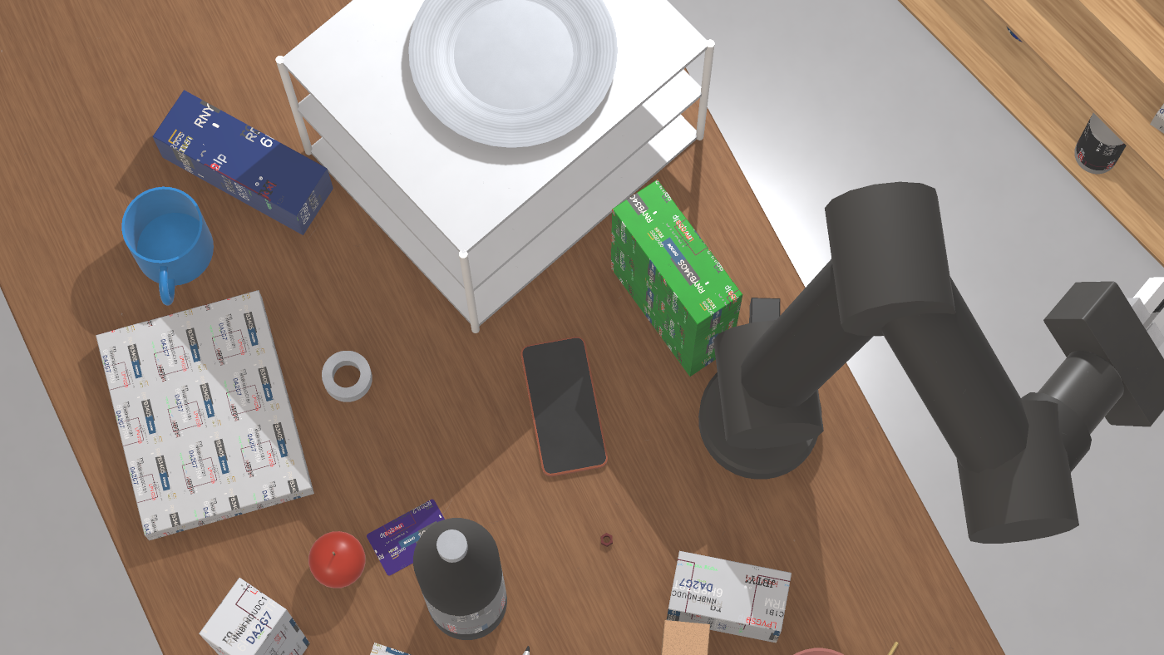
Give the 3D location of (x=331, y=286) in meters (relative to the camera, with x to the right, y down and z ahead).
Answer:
(-0.289, -0.048, 2.794)

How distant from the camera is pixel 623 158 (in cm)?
268.7

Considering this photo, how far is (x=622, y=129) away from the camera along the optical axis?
269.7cm

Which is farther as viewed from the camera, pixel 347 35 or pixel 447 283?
pixel 447 283

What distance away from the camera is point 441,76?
2562 mm

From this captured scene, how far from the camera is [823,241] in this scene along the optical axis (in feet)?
11.53

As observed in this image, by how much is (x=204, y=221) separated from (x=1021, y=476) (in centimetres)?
101.1

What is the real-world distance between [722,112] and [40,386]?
1.07 m

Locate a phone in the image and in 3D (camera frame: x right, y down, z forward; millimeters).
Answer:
[564,406], at (-20, 90, 2742)

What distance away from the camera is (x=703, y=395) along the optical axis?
272.0 cm

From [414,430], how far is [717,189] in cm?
45.3

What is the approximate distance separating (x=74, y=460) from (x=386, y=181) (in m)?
0.96

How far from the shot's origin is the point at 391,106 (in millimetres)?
2563

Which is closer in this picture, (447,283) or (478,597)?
(478,597)

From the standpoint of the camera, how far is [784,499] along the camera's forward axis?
2719mm

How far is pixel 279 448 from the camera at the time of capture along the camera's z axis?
2.71 m

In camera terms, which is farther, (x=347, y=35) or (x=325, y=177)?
(x=325, y=177)

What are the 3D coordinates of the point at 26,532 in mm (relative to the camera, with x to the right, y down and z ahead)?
(-780, 288, 3396)
